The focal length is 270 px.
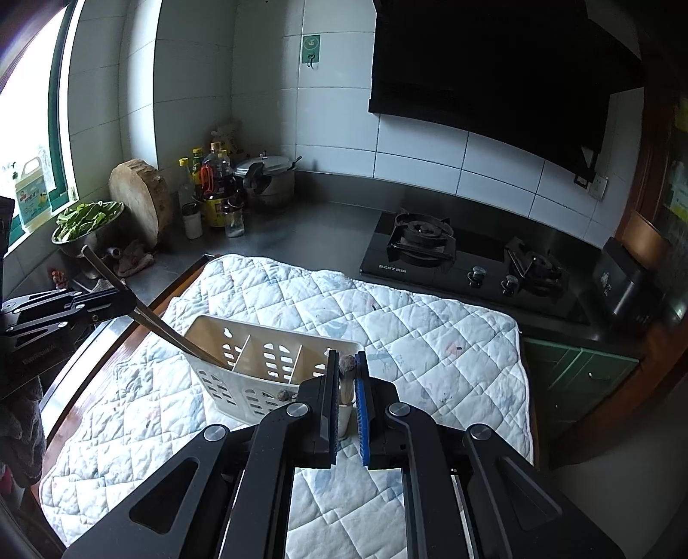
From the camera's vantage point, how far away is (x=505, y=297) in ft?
2.036

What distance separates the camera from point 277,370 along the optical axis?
0.316 m

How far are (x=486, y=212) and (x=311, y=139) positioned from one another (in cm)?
73.0

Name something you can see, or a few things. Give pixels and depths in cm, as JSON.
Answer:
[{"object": "wooden chopstick", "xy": [164, 329], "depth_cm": 20.8}, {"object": "white slotted utensil holder", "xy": [267, 357], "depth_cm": 30.3}]

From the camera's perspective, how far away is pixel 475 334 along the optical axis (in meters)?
0.469

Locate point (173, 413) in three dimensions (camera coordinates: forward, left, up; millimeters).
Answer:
(304, 251, -178)

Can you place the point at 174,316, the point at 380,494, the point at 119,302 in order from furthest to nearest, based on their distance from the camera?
1. the point at 174,316
2. the point at 380,494
3. the point at 119,302

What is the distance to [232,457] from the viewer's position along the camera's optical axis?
6.3 cm

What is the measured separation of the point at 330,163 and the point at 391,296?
677mm

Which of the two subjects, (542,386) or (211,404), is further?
(542,386)

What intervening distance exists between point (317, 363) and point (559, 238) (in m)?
1.111

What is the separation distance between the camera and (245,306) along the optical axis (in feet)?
1.638

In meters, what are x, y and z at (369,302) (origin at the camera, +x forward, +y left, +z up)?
(0.525, -0.053, -0.018)

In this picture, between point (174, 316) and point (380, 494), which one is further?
point (174, 316)

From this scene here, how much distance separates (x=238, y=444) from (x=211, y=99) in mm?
1165

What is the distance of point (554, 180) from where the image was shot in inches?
27.95

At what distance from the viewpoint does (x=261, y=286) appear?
1.796 ft

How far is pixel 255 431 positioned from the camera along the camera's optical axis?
71mm
